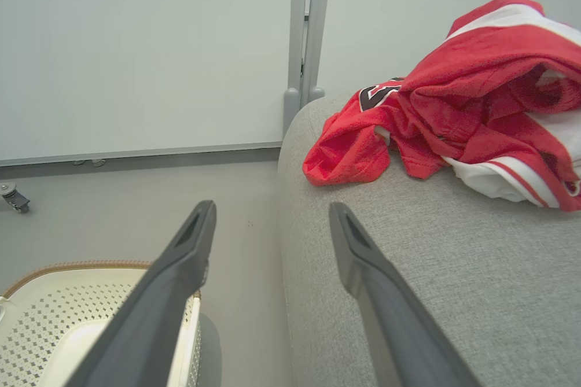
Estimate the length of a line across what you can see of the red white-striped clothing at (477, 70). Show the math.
True size ≈ 14.7 cm
Opposite edges: (466, 183), (484, 5)
Size in pixels = √((484 − 466)² + (183 − 5)²) = 179 px
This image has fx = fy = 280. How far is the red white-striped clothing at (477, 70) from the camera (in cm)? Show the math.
Depth = focal length × true size ÷ size in pixels = 280 × 14.7 ÷ 179 = 23.0 cm
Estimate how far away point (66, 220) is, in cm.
71.0
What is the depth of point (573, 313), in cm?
16.3
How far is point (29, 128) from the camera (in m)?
0.72
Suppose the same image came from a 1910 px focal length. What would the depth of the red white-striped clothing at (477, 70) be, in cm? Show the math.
Depth = focal length × true size ÷ size in pixels = 1910 × 14.7 ÷ 179 = 156.9 cm
